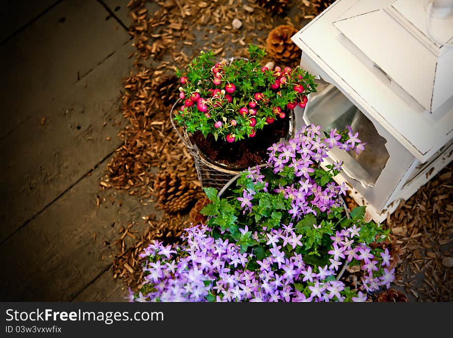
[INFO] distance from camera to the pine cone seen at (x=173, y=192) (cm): 108
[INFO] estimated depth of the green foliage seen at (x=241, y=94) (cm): 88
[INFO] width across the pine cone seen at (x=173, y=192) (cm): 6
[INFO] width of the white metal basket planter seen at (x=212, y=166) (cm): 14
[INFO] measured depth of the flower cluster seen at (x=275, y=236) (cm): 80
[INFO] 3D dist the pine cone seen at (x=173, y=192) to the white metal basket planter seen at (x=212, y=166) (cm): 18
